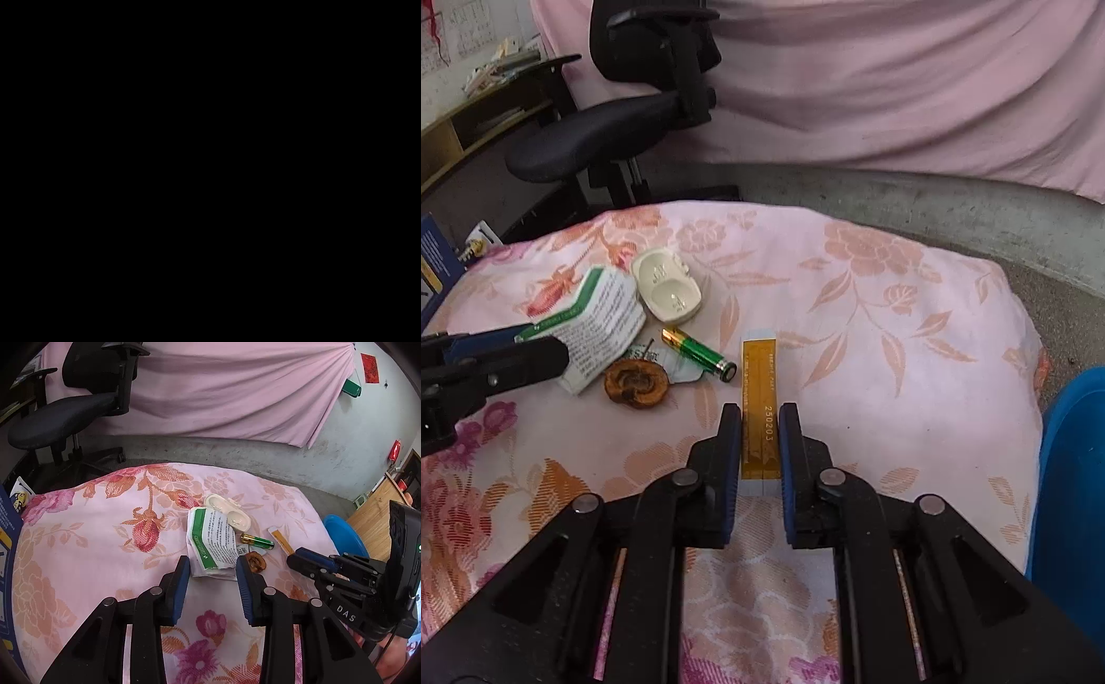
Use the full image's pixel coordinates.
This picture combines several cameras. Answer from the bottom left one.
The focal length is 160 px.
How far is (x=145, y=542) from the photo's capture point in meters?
0.128

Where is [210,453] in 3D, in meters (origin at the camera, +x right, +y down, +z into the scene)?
(-0.007, -0.450, 1.048)

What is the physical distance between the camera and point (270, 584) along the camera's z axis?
0.468 feet

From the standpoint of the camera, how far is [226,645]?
8.6cm

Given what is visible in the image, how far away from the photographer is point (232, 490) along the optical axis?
0.215 meters

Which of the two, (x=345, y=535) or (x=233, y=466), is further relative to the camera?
(x=233, y=466)

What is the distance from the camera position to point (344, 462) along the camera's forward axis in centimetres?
126.0

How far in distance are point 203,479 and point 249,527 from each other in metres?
0.085

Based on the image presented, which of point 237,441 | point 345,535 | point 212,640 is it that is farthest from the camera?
point 237,441

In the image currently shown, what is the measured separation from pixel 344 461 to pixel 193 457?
1607 mm

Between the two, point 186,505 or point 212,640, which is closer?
point 212,640

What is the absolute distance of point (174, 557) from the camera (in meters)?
0.128

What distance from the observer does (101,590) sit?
84mm

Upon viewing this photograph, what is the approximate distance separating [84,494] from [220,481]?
0.584ft

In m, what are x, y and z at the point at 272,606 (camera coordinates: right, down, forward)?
(0.029, 0.042, 0.066)

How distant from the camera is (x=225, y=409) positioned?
0.739m

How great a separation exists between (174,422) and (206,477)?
737mm

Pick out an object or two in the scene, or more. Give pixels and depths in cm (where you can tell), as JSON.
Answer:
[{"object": "black office chair", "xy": [66, 408]}, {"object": "pink sheet", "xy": [223, 389], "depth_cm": 64.7}, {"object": "floral pink cloth", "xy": [92, 539], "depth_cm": 10.7}, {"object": "red paper square", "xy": [369, 368]}, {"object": "grey concrete floor", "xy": [325, 501], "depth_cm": 148.2}]
